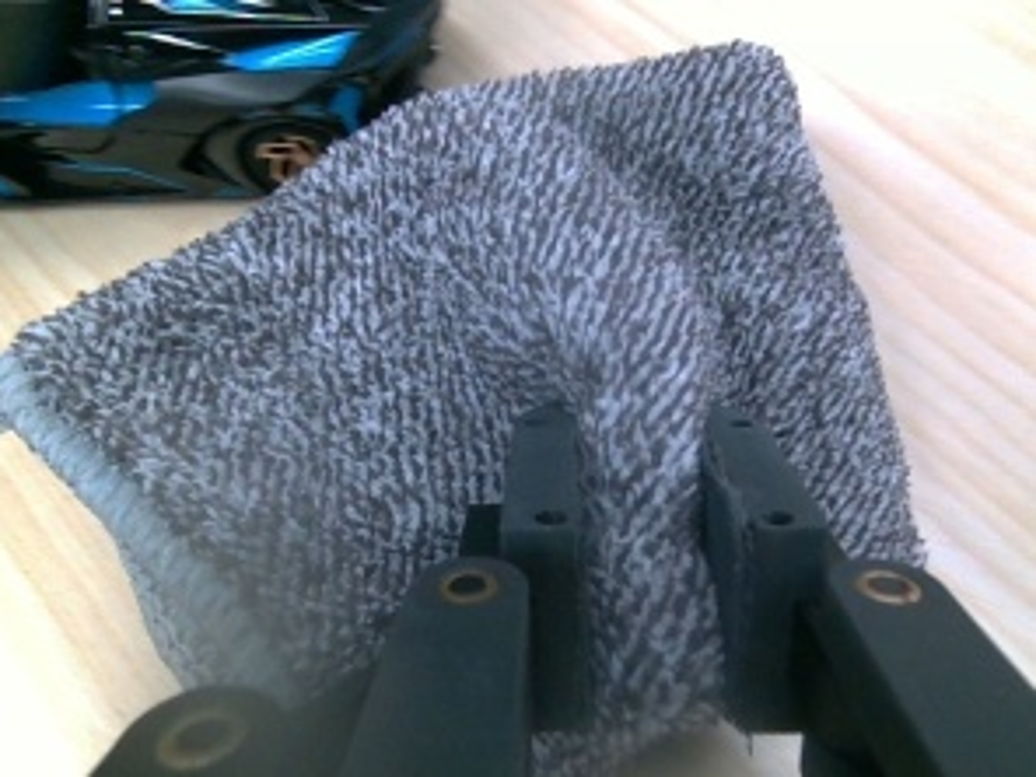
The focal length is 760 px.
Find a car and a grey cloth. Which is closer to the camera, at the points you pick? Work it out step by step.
Car: at (29, 99), depth ≈ 14.2 cm
Grey cloth: at (558, 243), depth ≈ 9.0 cm
Comparison: 9.0 < 14.2
Closer: grey cloth
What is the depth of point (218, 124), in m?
0.139
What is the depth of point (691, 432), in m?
0.081
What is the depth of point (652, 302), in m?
0.087
